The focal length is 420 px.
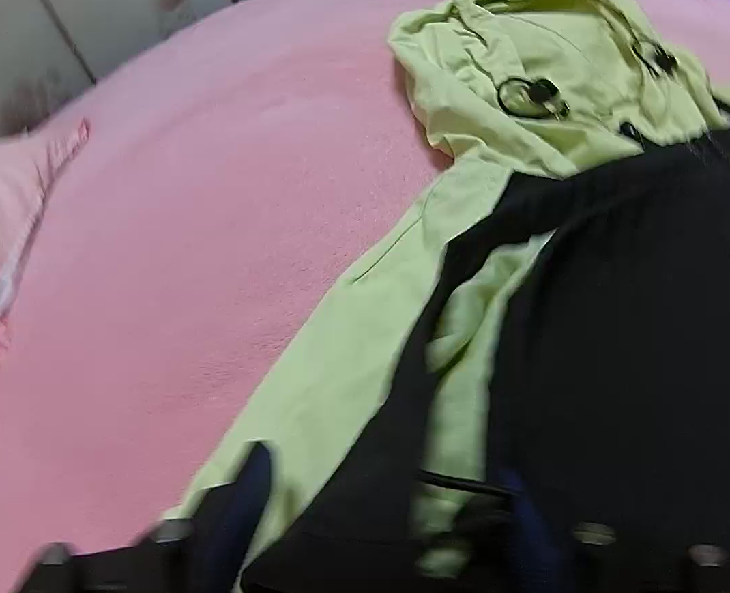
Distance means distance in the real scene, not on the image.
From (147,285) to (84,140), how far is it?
1.783 ft

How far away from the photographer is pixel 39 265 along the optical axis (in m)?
0.318

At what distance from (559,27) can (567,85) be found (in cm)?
7.9

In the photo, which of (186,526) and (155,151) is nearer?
(186,526)

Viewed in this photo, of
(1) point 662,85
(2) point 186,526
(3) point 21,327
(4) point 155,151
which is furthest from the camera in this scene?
(4) point 155,151

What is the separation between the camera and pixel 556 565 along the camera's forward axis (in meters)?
0.061

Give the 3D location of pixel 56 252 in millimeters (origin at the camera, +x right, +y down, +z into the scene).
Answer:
(-288, -50, 317)

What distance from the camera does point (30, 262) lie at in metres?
0.332

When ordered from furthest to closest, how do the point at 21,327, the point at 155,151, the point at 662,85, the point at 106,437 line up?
the point at 155,151 → the point at 21,327 → the point at 662,85 → the point at 106,437

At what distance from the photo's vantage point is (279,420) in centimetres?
14.3

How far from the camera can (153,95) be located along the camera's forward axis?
1.785ft

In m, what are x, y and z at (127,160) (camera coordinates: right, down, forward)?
(-0.255, -0.153, 0.388)

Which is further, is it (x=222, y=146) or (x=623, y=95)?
(x=222, y=146)

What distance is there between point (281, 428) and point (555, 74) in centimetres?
27.8

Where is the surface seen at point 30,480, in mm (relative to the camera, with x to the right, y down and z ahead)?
(-199, 100, 171)

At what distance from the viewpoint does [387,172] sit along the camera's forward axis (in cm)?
23.0

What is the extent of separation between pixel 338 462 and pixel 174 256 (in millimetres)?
176

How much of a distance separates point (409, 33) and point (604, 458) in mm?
306

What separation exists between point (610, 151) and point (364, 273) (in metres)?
0.145

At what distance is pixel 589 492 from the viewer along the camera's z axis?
99 mm

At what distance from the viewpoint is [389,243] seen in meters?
0.178

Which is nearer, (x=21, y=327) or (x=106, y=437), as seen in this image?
(x=106, y=437)

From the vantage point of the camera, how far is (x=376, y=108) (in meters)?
0.282
